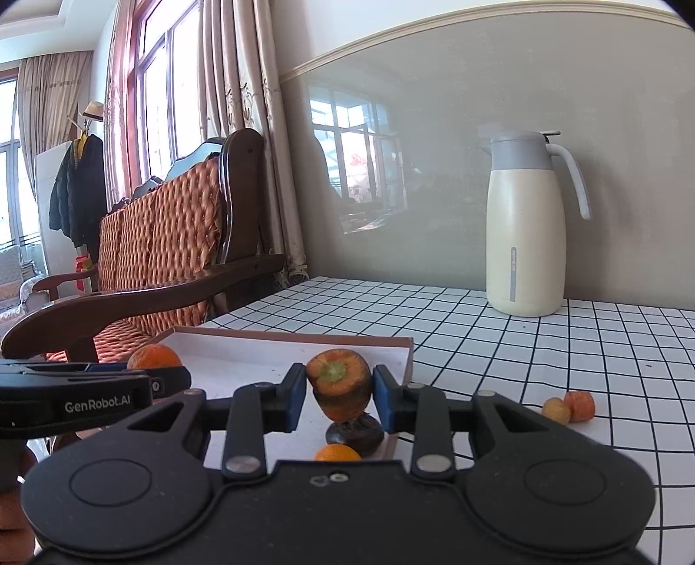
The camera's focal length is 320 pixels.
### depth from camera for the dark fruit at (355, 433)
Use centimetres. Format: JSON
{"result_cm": 22.7}

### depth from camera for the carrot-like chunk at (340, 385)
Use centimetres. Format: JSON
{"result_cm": 13.3}

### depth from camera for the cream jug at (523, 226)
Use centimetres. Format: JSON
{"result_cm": 40.1}

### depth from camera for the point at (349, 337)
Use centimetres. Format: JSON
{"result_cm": 34.6}

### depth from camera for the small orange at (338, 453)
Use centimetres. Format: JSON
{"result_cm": 20.1}

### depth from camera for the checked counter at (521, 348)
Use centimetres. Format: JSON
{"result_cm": 35.5}

